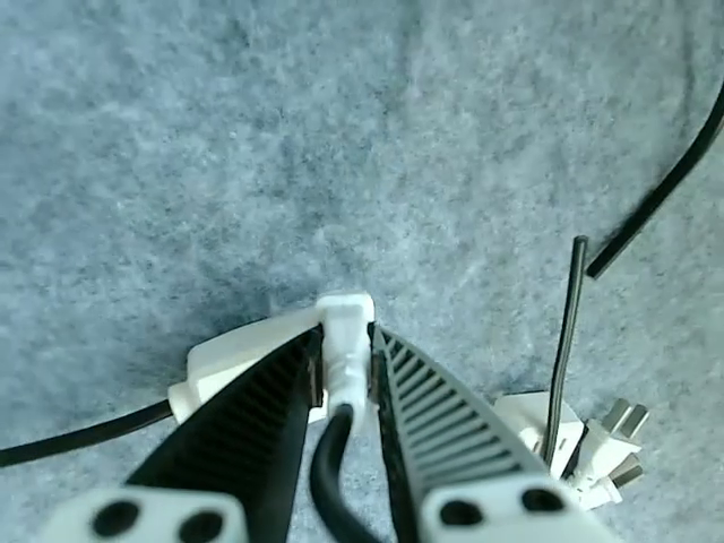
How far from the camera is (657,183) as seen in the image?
7.28 inches

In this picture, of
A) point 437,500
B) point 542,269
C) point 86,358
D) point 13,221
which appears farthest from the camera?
point 542,269

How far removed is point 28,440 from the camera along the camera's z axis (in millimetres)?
157

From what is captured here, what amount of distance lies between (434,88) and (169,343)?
109 mm

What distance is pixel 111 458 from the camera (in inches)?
6.62

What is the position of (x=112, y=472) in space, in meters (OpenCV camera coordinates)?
(-0.083, 0.067, 0.171)

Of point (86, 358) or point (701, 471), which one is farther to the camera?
point (701, 471)

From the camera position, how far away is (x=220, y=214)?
0.471 ft

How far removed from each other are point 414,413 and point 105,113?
0.103m

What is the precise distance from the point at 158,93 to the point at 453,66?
0.261 feet

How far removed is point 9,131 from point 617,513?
308 millimetres

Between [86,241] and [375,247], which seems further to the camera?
[375,247]

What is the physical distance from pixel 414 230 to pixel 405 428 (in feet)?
0.266

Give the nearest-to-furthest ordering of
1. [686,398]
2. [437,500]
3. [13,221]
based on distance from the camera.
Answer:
[437,500] → [13,221] → [686,398]

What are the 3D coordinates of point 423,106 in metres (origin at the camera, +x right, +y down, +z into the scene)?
(0.018, -0.048, 0.147)

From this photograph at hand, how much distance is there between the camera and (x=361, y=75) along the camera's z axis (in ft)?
0.456

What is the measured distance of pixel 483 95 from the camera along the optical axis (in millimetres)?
151

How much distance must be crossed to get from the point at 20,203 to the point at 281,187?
0.213ft

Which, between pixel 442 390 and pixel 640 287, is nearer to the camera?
pixel 442 390

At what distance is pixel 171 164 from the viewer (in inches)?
5.31

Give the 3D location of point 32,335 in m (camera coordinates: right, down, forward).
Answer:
(-0.092, 0.018, 0.143)

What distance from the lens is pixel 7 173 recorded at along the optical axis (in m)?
0.125

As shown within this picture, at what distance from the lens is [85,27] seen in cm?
11.9
